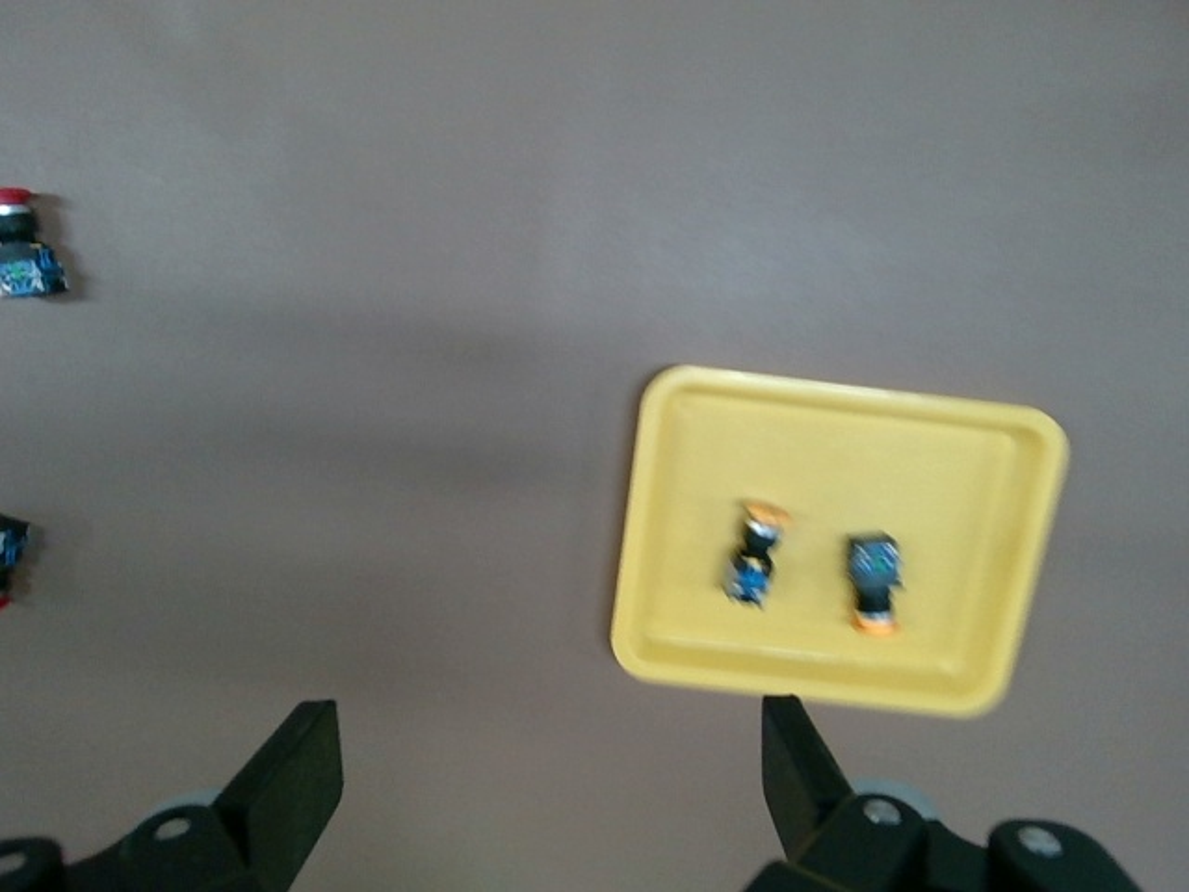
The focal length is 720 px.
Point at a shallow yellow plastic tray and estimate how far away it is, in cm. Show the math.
Pixel: (959, 478)
Edges: (627, 518), (1037, 568)
Size in pixels = sqrt((1037 - 627)**2 + (568 - 518)**2) = 413 px
Actual size ~ 33.4 cm
Depth = focal length * actual size / size in pixels = 720 * 33.4 / 413 = 58.2 cm
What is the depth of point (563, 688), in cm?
63.5
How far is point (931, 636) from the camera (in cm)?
61.9
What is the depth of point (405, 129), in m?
0.540
